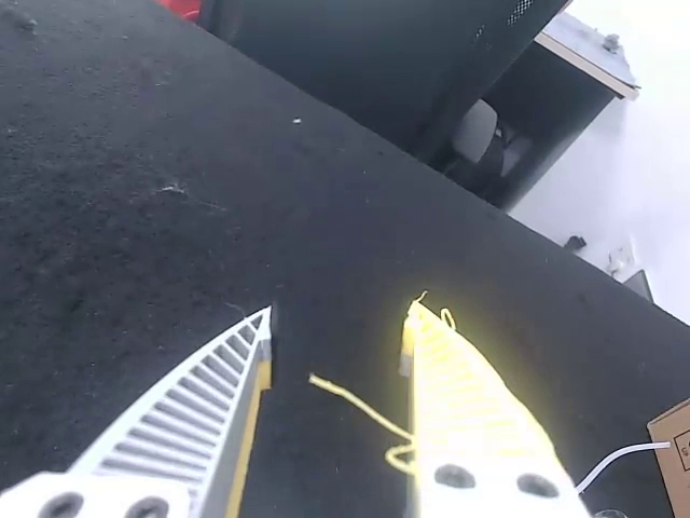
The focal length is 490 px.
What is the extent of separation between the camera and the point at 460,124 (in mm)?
874

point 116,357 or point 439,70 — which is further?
point 439,70

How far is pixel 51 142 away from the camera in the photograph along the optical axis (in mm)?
275

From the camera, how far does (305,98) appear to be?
0.427m

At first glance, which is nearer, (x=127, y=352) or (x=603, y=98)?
(x=127, y=352)

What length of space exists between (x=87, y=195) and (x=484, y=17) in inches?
21.61

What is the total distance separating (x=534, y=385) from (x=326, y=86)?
57.0cm

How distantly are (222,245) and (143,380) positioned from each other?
8.9 centimetres

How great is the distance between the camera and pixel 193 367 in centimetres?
10.2

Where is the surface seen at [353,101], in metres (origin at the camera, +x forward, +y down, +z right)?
(0.750, -0.229, 0.032)

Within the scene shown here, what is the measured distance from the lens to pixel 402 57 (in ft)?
2.255

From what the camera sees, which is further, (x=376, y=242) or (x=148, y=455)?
(x=376, y=242)

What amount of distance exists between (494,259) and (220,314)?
9.19 inches

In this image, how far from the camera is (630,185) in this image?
1.586 m

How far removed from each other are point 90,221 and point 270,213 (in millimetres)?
102

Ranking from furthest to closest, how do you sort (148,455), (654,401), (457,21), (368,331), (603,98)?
(603,98)
(457,21)
(654,401)
(368,331)
(148,455)

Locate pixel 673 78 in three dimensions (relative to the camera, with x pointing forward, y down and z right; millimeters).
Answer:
(1472, -523, 1028)

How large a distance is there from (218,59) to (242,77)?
2.6 cm

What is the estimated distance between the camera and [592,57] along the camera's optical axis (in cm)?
146.9

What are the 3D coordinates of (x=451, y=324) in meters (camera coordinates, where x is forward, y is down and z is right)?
(0.311, 0.046, 0.076)

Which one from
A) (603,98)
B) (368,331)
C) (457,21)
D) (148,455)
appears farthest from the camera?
(603,98)

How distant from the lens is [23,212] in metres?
0.235

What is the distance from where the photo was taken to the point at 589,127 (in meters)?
1.622
